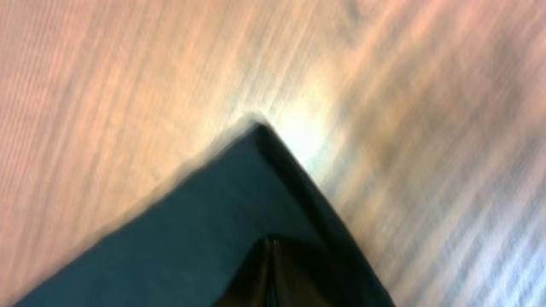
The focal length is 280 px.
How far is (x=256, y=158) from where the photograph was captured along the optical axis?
4.46 inches

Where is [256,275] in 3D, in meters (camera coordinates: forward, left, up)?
(0.066, 0.003, -0.030)

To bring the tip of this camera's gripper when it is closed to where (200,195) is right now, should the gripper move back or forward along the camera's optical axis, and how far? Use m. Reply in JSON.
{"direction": "forward", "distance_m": 0.027}

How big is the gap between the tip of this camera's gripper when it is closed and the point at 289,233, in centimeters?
1.7

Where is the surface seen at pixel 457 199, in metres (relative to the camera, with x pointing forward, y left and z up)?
(0.093, -0.063, -0.016)

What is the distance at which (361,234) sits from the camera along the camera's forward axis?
0.335 ft

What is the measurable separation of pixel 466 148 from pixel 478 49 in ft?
0.11

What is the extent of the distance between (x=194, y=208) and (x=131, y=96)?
0.200 feet

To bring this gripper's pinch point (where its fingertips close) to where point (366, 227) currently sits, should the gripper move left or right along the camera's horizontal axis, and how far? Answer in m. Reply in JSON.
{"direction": "right", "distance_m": 0.035}

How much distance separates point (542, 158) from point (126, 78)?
16.4 centimetres

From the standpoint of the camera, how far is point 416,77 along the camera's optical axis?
9.5 centimetres

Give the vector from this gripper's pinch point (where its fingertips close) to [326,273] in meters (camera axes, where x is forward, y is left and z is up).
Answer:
(0.011, -0.022, -0.012)

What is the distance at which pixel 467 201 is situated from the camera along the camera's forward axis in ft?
0.30

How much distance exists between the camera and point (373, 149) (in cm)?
10.0

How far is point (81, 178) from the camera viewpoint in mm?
141

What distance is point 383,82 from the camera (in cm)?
9.9

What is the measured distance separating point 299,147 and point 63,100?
5.00 inches

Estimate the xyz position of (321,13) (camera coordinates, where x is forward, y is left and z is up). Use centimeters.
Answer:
(10.4, -1.9, 5.3)

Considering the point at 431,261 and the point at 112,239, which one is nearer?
the point at 431,261

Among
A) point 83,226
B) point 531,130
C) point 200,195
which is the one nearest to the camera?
point 531,130

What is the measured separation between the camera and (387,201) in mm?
99

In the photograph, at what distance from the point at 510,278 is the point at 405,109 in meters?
0.06

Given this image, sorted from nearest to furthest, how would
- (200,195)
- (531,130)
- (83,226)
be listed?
(531,130) < (200,195) < (83,226)

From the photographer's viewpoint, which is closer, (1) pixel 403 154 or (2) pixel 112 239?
(1) pixel 403 154

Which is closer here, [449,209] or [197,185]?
[449,209]

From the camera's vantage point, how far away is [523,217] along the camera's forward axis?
8.7 centimetres

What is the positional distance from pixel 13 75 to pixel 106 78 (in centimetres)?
6.7
